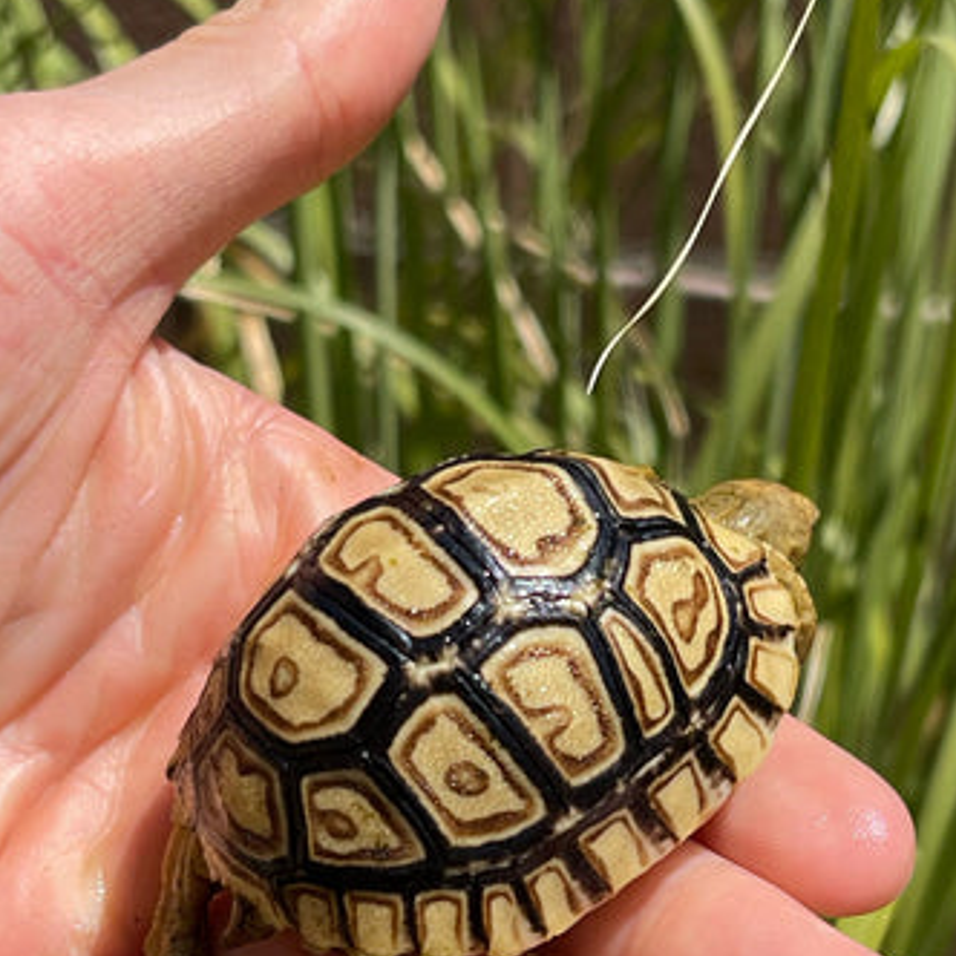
[request] Before I pick it up, is the tortoise shell seen at (488, 706) wider than 0.8 inches?
A. No B. Yes
[reply] B
[request] Estimate how far from the lens the tortoise shell seen at (488, 706) is.
A. 9 inches B. 6 inches
[reply] A
